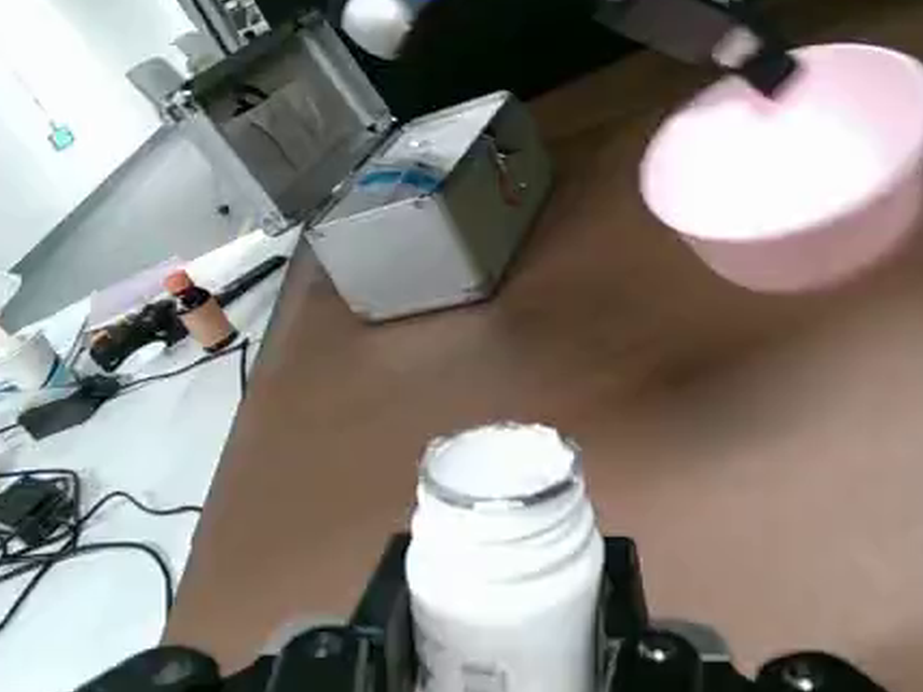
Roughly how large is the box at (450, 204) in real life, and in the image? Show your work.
Physical size ≈ 28.1 cm
Opposite edges: (350, 305), (531, 123)
Size in pixels = √((531 − 350)² + (305 − 123)²) = 257 px
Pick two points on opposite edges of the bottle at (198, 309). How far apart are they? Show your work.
Physical size ≈ 10.7 cm
Opposite edges: (173, 271), (225, 349)
Size in pixels = √((225 − 173)² + (349 − 271)²) = 94 px
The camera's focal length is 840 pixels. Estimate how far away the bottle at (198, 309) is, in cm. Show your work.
Distance from the camera = focal length × physical size ÷ size in pixels = 840 × 10.7 ÷ 94 = 95.6 cm
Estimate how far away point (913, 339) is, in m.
0.520
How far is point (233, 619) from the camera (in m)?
0.558
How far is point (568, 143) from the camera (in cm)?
107.3
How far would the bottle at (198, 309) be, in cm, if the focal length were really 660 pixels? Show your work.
Distance from the camera = focal length × physical size ÷ size in pixels = 660 × 10.7 ÷ 94 = 75.1 cm
